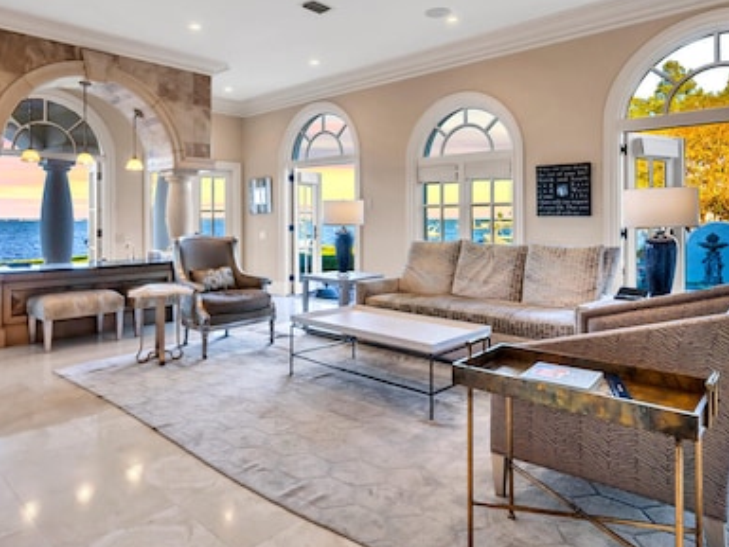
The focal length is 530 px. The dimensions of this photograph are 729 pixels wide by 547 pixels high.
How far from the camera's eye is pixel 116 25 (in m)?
4.94

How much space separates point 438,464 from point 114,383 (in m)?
2.47

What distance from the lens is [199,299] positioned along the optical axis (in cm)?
472

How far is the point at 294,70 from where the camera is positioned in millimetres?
6651

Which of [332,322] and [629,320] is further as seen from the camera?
[332,322]

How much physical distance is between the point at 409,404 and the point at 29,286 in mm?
3897

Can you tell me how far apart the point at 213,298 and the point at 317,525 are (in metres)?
2.90

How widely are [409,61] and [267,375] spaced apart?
13.3 ft

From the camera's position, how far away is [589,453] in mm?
2177

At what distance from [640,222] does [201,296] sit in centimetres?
361

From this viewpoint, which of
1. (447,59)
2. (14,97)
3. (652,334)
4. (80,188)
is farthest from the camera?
(80,188)

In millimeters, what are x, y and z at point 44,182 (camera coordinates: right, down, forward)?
(-4000, -1152, 6365)

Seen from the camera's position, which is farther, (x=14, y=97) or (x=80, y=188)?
(x=80, y=188)

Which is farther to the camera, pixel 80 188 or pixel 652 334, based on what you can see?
pixel 80 188

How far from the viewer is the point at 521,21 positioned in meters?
5.00

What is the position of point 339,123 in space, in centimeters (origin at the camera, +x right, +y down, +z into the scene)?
(-36, -214, 726)

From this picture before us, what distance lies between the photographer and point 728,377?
6.10ft

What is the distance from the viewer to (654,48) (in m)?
4.42

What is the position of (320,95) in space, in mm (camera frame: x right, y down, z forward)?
(-627, -2551, 7226)

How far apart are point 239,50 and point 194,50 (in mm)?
532

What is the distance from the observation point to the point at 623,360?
2.06m

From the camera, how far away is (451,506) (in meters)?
2.37

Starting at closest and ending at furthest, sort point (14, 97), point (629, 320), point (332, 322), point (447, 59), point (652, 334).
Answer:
1. point (652, 334)
2. point (629, 320)
3. point (332, 322)
4. point (14, 97)
5. point (447, 59)
